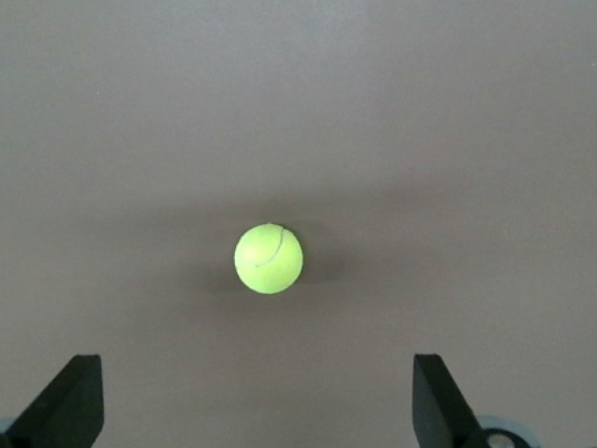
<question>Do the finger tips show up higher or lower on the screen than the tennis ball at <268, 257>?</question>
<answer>Lower.</answer>
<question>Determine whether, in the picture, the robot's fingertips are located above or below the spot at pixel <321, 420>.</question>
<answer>Above.</answer>
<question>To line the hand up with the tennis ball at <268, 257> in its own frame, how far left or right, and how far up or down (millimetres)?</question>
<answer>Left by 14 millimetres, down by 58 millimetres.</answer>
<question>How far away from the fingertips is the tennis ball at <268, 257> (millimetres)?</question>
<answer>Approximately 349 millimetres.</answer>
